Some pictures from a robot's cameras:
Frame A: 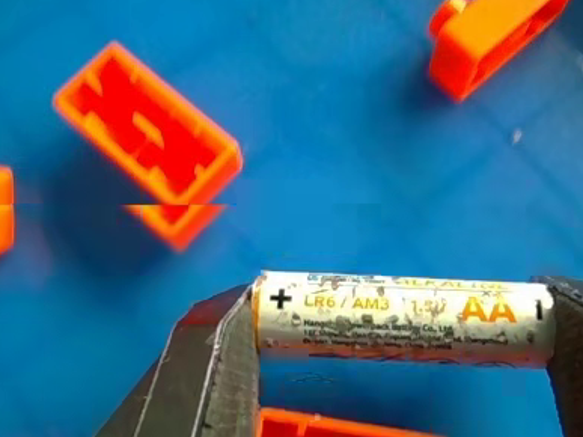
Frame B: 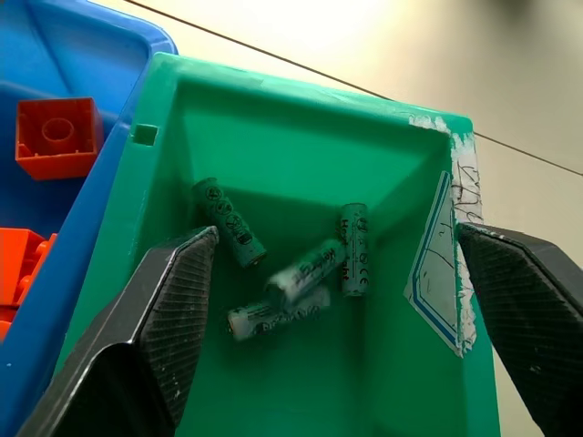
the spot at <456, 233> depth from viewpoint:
4.8 in.
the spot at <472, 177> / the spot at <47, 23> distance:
7.2 in.
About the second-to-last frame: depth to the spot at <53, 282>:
4.9 in.
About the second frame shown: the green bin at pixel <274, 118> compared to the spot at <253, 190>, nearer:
The green bin at pixel <274, 118>.
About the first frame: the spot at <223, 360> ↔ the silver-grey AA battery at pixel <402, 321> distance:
1.2 in.
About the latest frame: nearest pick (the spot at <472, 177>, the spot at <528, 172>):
The spot at <472, 177>.
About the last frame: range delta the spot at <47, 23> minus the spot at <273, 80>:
0.8 in.
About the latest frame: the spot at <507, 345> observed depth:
3.1 in.
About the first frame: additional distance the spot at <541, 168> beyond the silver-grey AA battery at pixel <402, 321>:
1.3 in.
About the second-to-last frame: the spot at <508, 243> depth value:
4.8 in.
